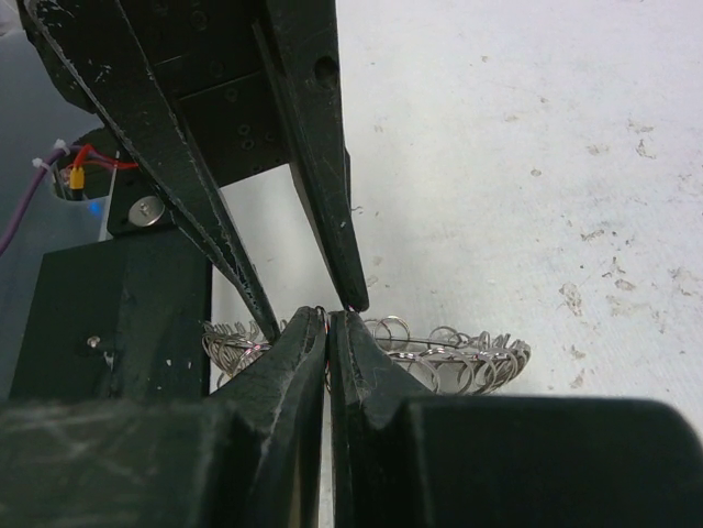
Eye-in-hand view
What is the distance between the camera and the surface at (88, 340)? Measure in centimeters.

Looks like 31.5 cm.

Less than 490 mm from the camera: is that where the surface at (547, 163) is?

yes

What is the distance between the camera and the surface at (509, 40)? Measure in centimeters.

Looks like 42.7 cm.

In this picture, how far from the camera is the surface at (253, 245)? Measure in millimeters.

About 343 mm.

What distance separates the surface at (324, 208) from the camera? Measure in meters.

About 0.154 m from the camera.

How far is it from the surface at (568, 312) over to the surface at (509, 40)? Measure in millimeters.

Approximately 270 mm.

